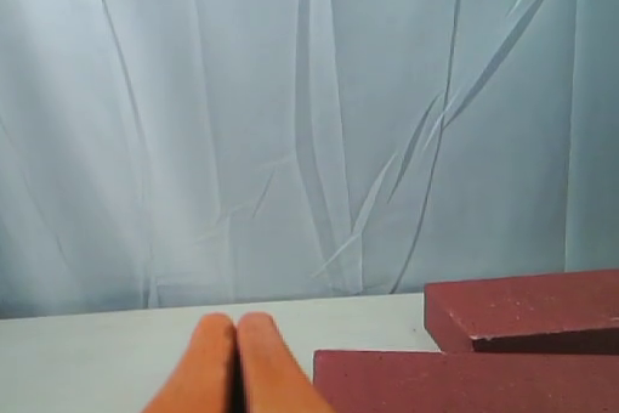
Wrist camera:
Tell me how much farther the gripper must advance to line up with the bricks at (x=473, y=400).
approx. 9.8 in
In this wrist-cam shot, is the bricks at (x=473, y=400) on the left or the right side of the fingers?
right
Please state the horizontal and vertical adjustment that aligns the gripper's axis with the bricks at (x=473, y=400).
right by 6.8 in / down by 8.3 in
